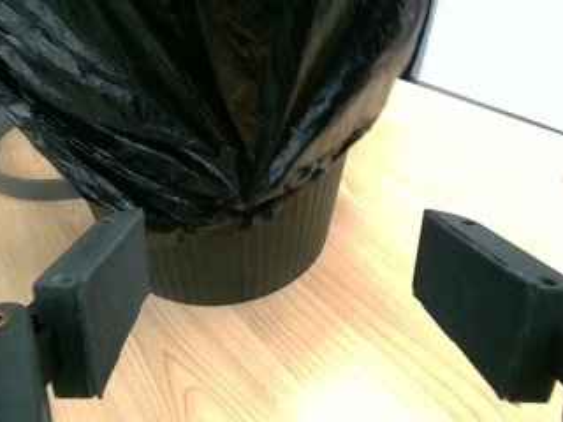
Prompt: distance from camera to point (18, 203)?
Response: 35.3 centimetres

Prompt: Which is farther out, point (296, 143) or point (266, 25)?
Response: point (296, 143)

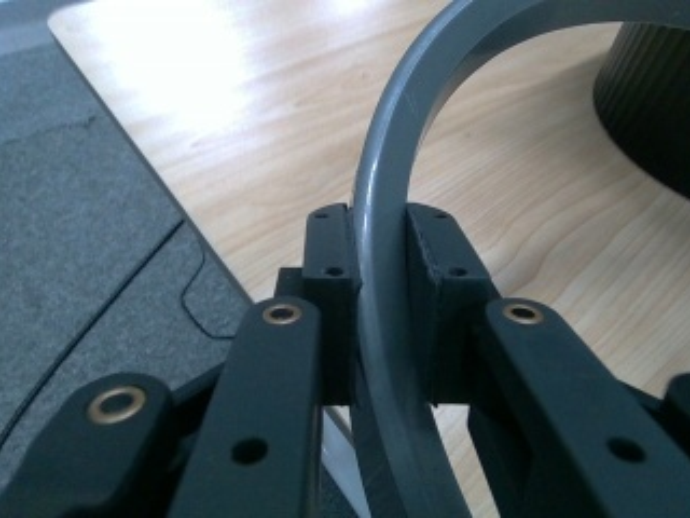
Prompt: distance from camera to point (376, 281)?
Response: 9.5 centimetres

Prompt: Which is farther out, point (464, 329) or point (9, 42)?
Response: point (9, 42)

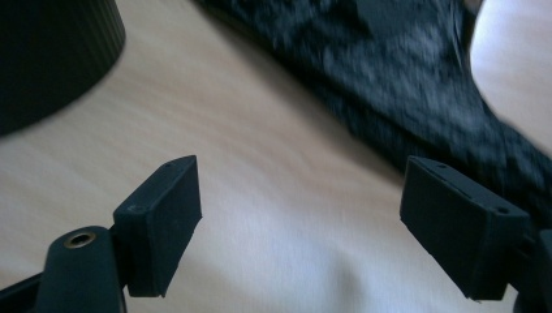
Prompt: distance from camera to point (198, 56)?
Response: 22.3 centimetres

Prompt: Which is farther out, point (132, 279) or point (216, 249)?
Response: point (216, 249)

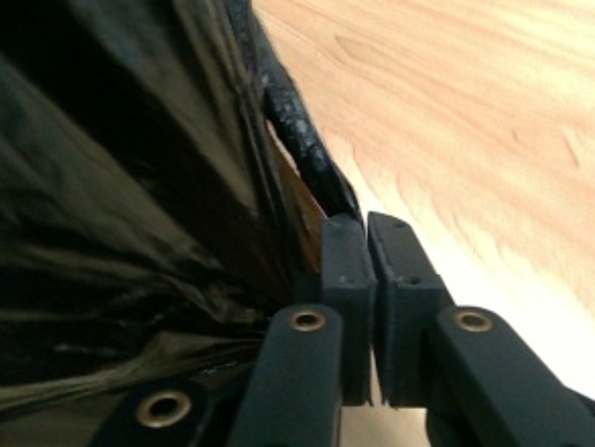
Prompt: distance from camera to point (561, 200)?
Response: 17.1 centimetres

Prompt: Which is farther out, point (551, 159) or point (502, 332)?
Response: point (551, 159)

